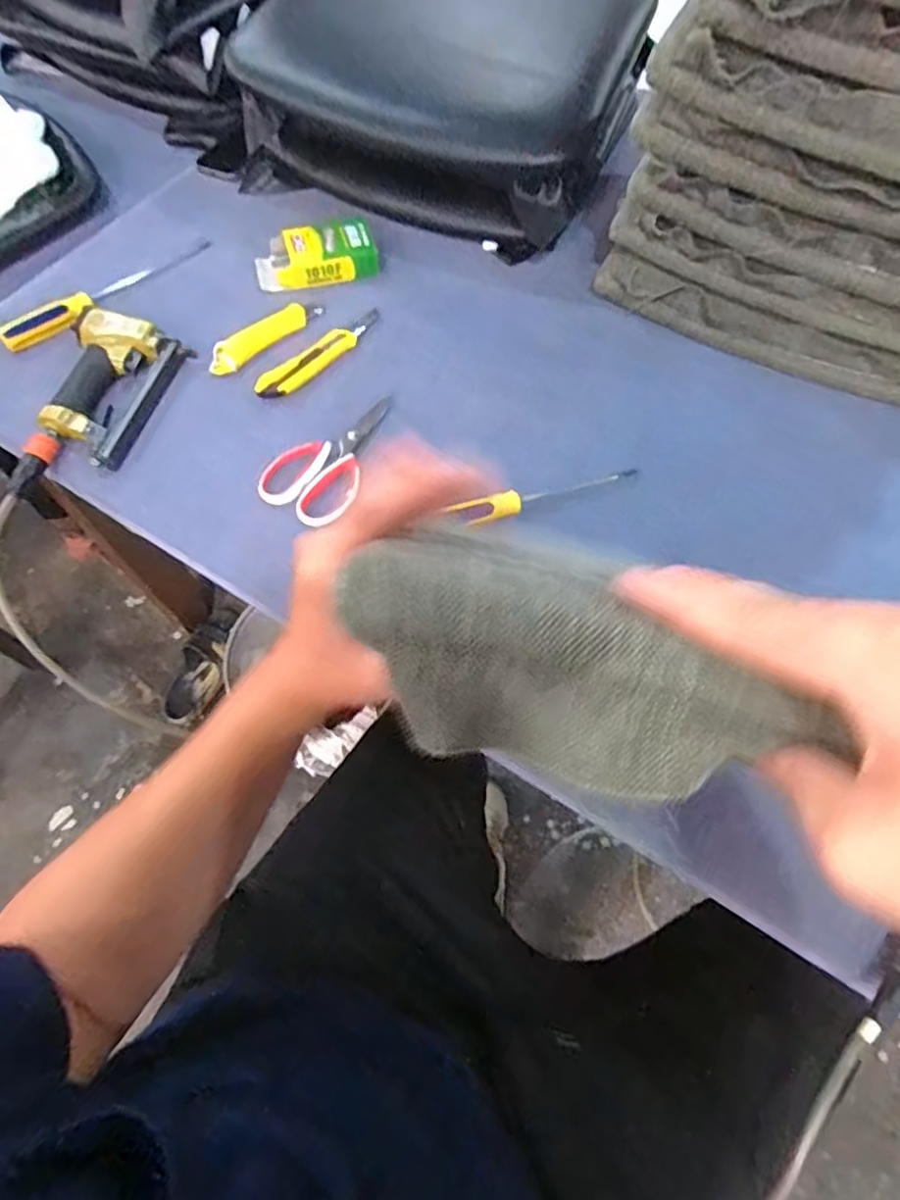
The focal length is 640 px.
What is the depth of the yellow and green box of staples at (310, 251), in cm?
84.2
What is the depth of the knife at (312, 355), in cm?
77.4
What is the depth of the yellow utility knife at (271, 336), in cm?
78.3
